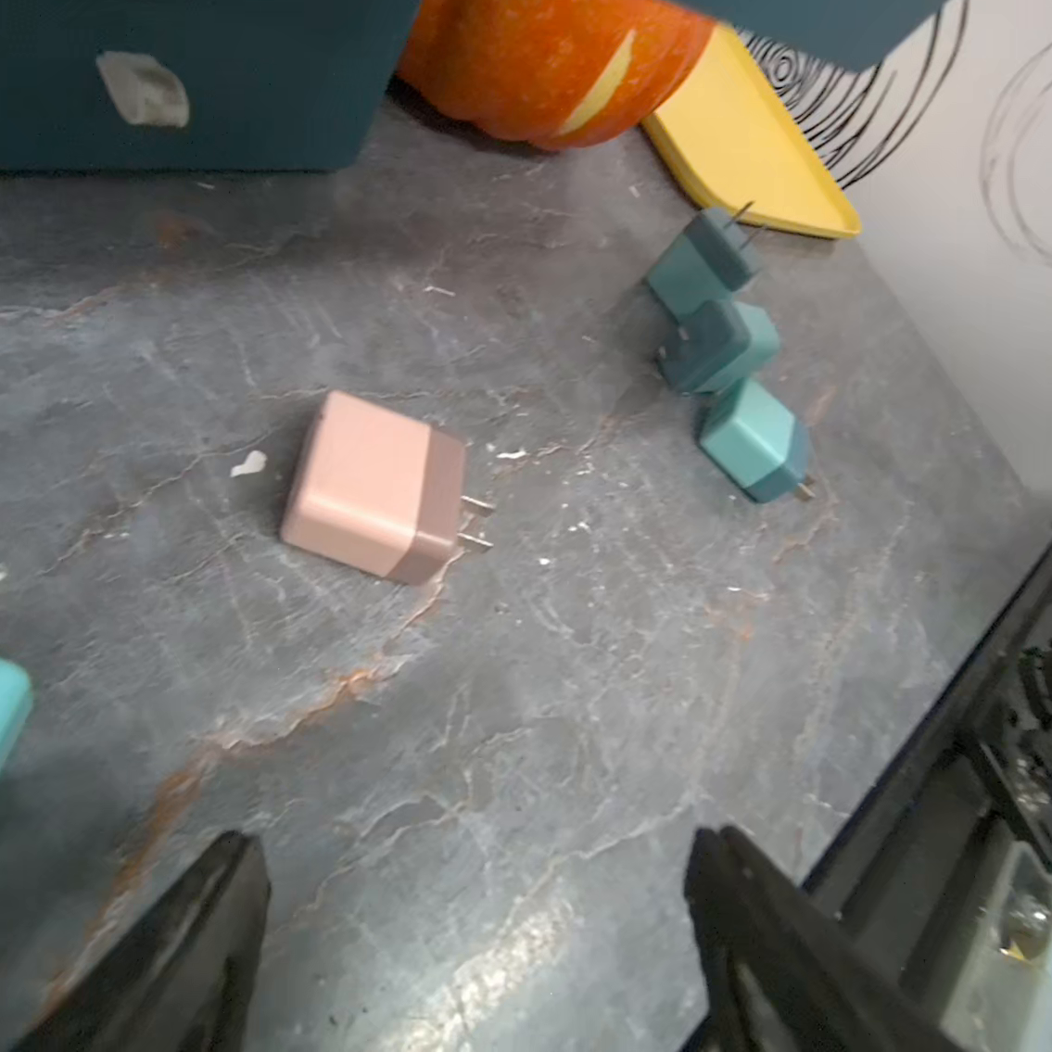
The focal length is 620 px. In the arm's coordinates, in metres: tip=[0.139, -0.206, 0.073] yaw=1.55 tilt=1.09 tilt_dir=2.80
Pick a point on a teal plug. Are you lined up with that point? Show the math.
Teal plug: pixel (756, 439)
Going straight down, the gripper lands at: (325, 869)
Offset right in the image ≈ 0.179 m
Offset up in the image ≈ 0.165 m
Image right, in the arm's axes = (cos(yaw), sin(yaw)) = (cos(1.55), sin(1.55)) = (0.021, 1.000)
Image up, in the arm's axes = (-sin(yaw), cos(yaw)) = (-1.000, 0.021)
Move = offset right · image right + offset up · image up = 0.179 · (0.021, 1.000) + 0.165 · (-1.000, 0.021) = (-0.161, 0.182) m
New position = tip + move = (0.139, -0.206) + (-0.161, 0.182) = (-0.022, -0.024) m
Distance to move = √((-0.161)² + 0.182²) = 0.243 m
Lined up (within 0.02 m)? 0.243 ≥ 0.02, so no
